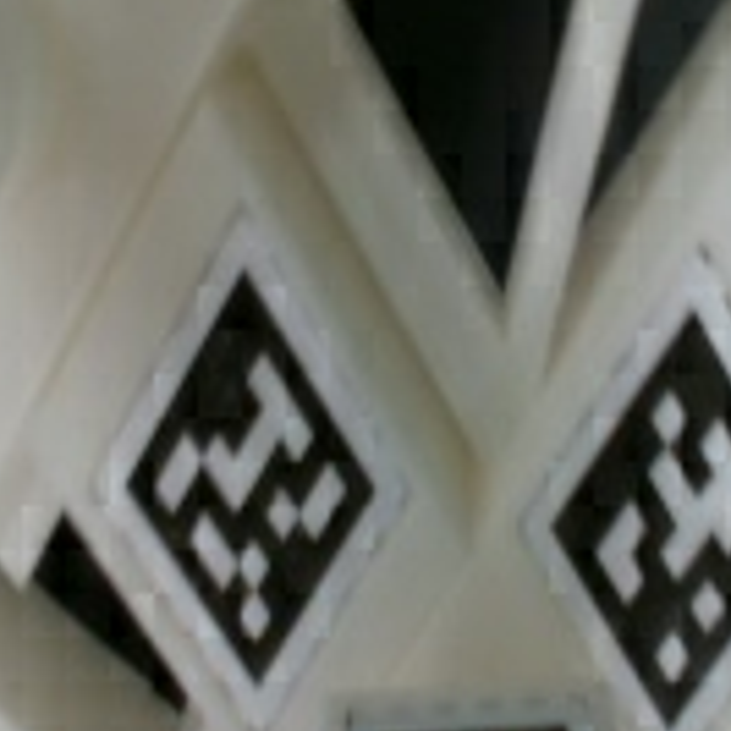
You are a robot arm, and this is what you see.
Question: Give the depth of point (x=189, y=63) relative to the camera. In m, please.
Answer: 0.093 m

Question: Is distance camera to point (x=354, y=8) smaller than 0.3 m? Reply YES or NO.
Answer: YES

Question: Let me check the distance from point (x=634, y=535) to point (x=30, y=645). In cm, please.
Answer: 15.3 cm

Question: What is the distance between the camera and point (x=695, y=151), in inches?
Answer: 3.5 in

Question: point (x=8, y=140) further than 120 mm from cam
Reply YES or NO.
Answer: NO

